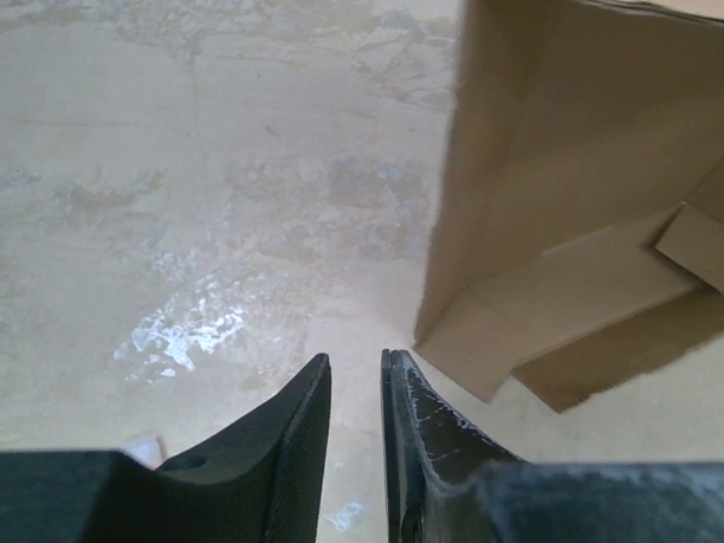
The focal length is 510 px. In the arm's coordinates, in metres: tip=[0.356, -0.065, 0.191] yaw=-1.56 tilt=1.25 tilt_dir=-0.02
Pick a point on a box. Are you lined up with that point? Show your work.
Box: at (663, 212)
Going straight down, the gripper lands at: (350, 428)
Gap right in the picture: about 0.224 m
Gap up in the picture: about 0.153 m
Picture right, in the arm's axes = (cos(yaw), sin(yaw)) = (cos(-1.56), sin(-1.56)) = (0.011, -1.000)
Picture up, in the arm's axes = (-sin(yaw), cos(yaw)) = (1.000, 0.011)
Move = gap right * picture right + gap up * picture up = 0.224 * (0.011, -1.000) + 0.153 * (1.000, 0.011) = (0.155, -0.222) m
New position = tip + move = (0.356, -0.065) + (0.155, -0.222) = (0.511, -0.287) m
Length of the move = sqrt(0.155^2 + (-0.222)^2) = 0.271 m
Lined up (within 0.02 m)? 0.271 >= 0.02, so no
